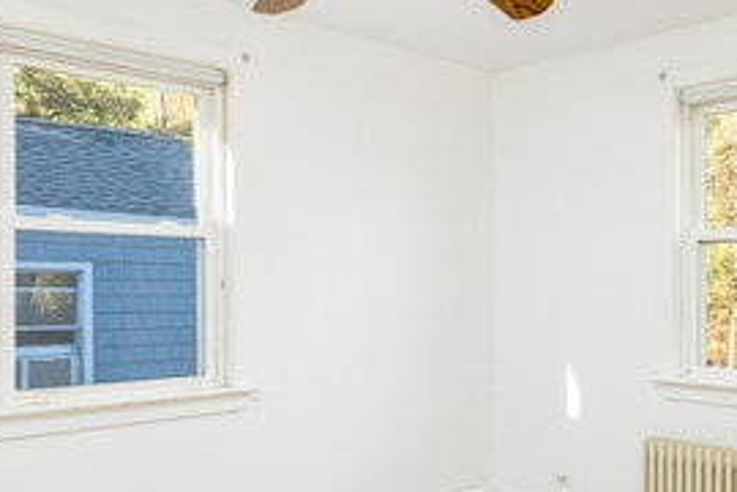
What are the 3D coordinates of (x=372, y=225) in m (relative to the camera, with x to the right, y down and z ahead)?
(0.05, -0.09, 4.09)

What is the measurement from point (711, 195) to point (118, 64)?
101 inches

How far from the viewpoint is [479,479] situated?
14.4 feet

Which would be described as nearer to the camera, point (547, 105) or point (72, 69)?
point (72, 69)

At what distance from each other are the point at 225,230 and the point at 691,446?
87.5 inches

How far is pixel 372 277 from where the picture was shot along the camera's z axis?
4.08 meters

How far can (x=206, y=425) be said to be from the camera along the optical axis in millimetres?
3538

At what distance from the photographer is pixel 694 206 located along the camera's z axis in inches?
142

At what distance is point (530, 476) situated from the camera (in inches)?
166

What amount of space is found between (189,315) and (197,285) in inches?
5.2

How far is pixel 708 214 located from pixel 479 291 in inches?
53.3

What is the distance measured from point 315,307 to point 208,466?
831mm

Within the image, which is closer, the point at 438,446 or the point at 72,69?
the point at 72,69

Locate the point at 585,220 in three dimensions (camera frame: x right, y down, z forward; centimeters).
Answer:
(111, -13, 401)

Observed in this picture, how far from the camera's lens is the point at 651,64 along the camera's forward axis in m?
3.72

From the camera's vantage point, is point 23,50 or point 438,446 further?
point 438,446

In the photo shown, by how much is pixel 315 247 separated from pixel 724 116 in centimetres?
198

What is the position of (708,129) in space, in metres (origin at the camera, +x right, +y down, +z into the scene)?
(1.59, -0.54, 3.61)

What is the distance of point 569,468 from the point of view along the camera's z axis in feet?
13.2

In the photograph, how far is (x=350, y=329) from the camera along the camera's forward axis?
3989 mm

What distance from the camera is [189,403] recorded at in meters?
3.48
